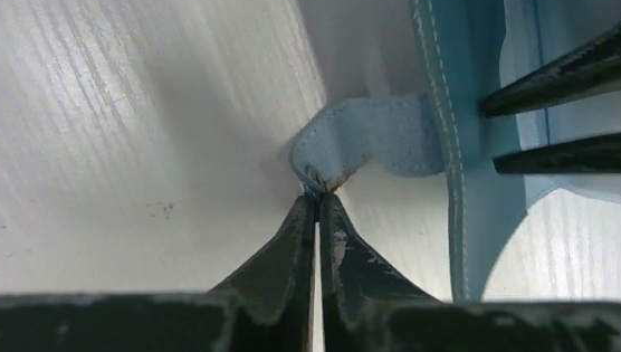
<question>What's the depth of pixel (363, 79) in this frame?</question>
<answer>142 millimeters</answer>
<question>Pixel (29, 268) from pixel (457, 227), distance?</question>
<answer>119 millimeters</answer>
<question>What depth would a depth sensor at the camera report for pixel (221, 182)?</question>
<answer>144 millimeters</answer>
<question>Tell me the distance from the viewpoint to pixel (83, 253).</question>
<answer>142 millimeters</answer>
<question>Guess how far pixel (29, 268) is from the lens.</question>
<answer>140 millimeters</answer>
<question>Can you tell how far pixel (456, 78) is from the camera?</question>
<answer>117 millimeters</answer>
<question>Find out if pixel (494, 203) is farther than 70 millimeters from the camera</question>
<answer>yes</answer>
